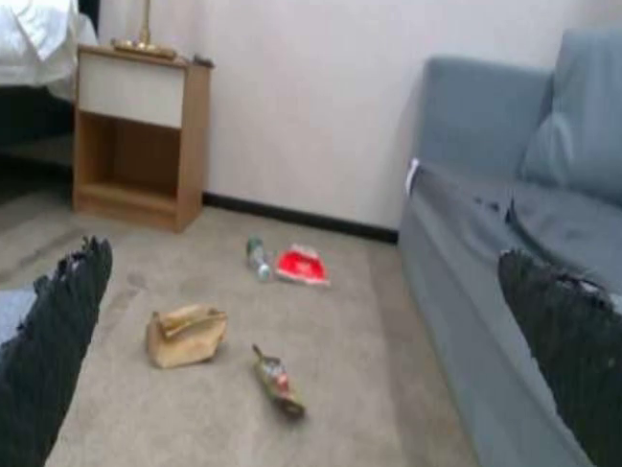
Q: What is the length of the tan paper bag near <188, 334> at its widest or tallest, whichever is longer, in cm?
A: 16.9cm
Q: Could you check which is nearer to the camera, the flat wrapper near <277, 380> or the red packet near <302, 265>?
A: the flat wrapper
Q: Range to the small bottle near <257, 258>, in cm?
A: 142.5cm
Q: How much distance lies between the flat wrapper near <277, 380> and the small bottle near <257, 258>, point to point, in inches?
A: 21.0in
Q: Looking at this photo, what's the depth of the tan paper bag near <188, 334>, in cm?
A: 96.6cm
